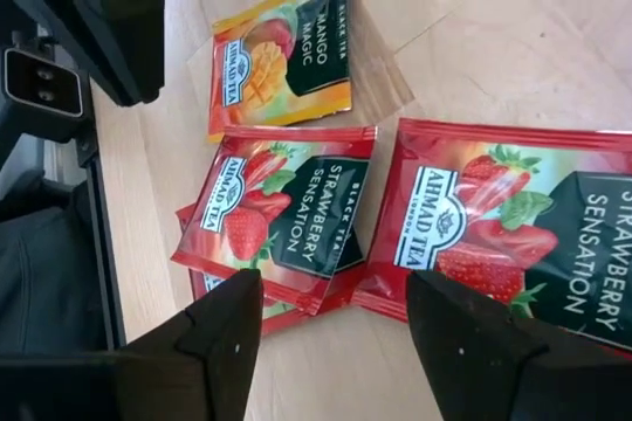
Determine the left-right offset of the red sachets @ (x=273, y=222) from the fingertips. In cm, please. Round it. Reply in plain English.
Seen from the wrist camera, the red sachets @ (x=273, y=222) is offset from the fingertips by 2 cm to the left.

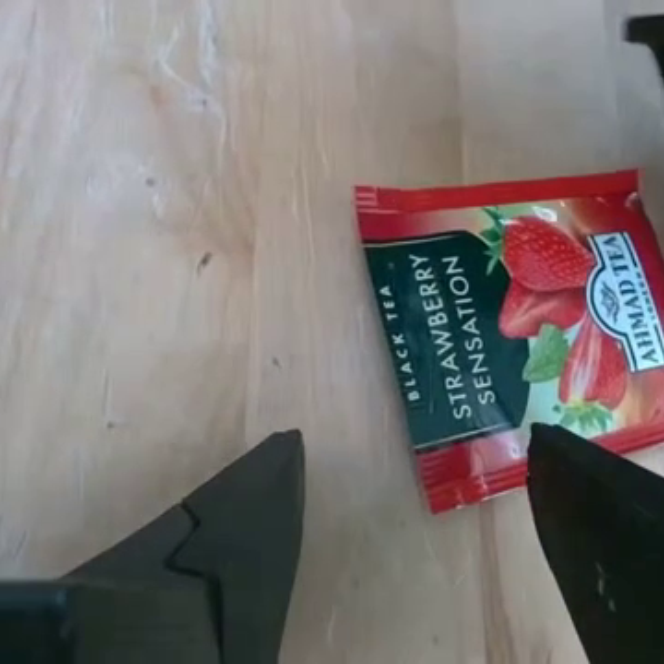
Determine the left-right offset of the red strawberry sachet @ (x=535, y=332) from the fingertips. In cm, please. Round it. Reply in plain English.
Seen from the wrist camera, the red strawberry sachet @ (x=535, y=332) is offset from the fingertips by 3 cm to the right.

